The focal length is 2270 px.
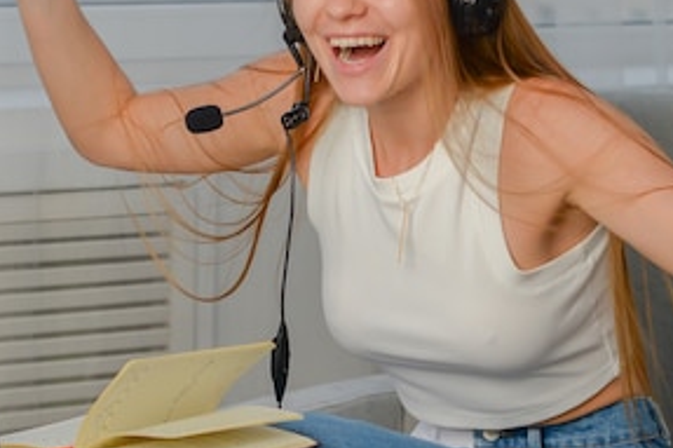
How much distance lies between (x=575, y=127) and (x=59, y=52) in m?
0.51

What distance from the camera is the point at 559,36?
2.88 metres

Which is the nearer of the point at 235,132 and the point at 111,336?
the point at 235,132

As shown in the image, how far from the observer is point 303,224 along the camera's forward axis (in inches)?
108

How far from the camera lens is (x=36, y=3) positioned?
210 cm

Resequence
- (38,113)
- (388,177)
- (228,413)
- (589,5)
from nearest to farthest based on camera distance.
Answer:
(228,413) < (388,177) < (38,113) < (589,5)

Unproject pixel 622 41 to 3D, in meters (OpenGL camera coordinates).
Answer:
(0.37, 0.24, -2.95)

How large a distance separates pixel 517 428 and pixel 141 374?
49 centimetres

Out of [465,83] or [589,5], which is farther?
[589,5]

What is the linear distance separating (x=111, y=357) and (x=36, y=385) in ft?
0.35

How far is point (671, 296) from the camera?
2.13 meters

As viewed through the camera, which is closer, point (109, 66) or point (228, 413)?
point (228, 413)

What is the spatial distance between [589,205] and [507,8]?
21cm

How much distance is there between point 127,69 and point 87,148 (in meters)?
0.43

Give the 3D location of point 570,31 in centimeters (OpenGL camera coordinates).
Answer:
(30, 25, -289)

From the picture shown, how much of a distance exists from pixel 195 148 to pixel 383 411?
316 mm

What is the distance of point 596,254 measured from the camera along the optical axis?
198cm

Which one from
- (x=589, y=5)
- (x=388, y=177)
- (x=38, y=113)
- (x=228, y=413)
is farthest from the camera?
(x=589, y=5)

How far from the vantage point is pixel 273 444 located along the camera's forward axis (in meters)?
1.68

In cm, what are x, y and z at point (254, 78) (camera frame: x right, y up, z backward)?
(-8, 14, -219)

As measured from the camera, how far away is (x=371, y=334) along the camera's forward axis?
6.59 ft

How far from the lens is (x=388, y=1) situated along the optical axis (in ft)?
6.34

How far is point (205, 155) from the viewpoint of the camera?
2.19 metres
